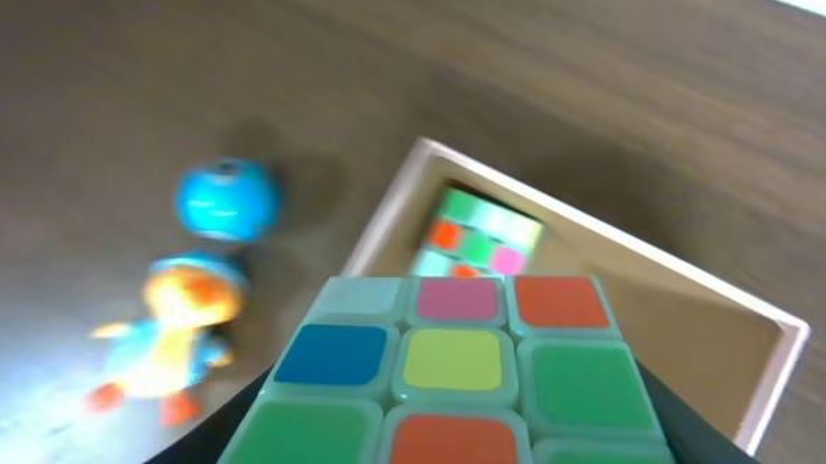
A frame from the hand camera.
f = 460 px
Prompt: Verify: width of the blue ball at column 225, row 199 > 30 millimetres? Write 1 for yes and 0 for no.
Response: 1

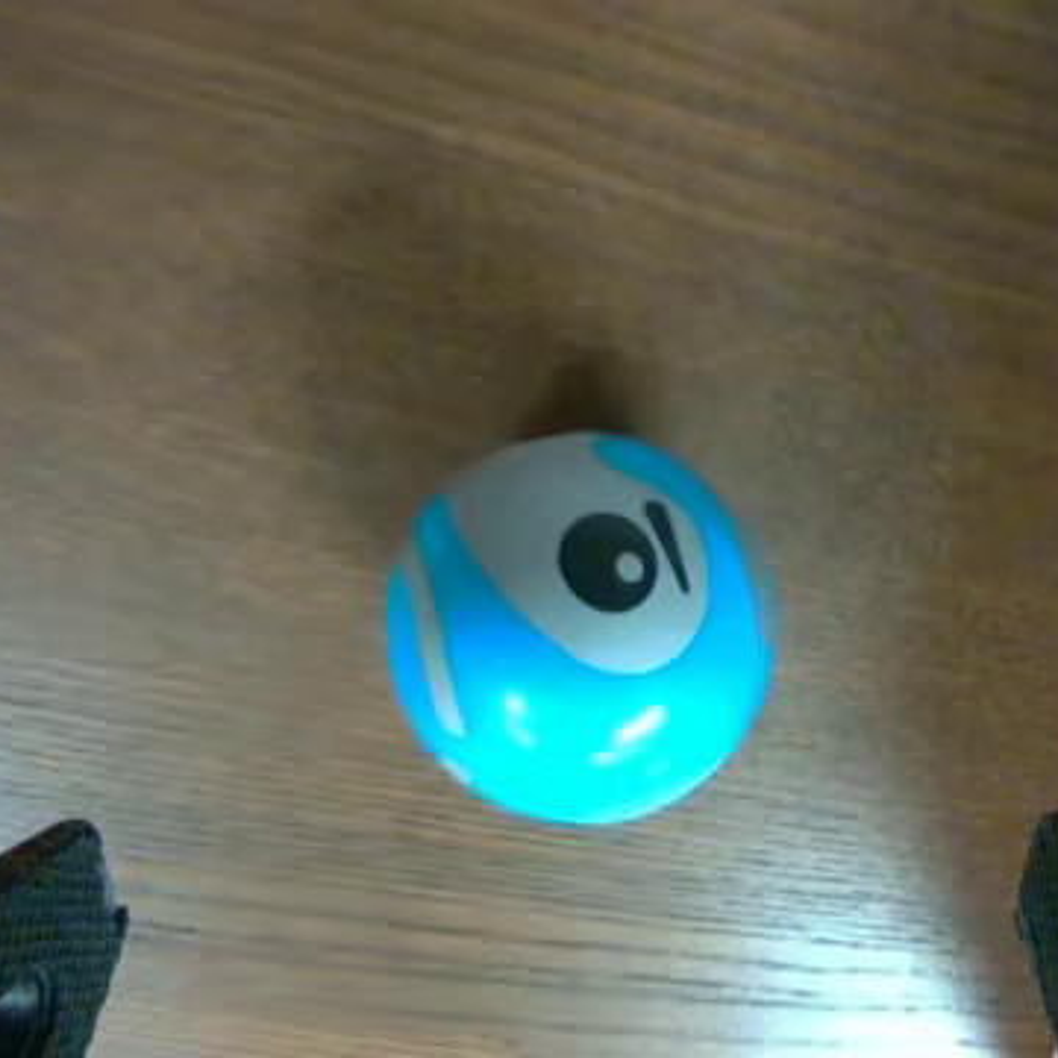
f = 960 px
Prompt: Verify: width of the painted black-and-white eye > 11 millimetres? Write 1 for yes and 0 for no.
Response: 1

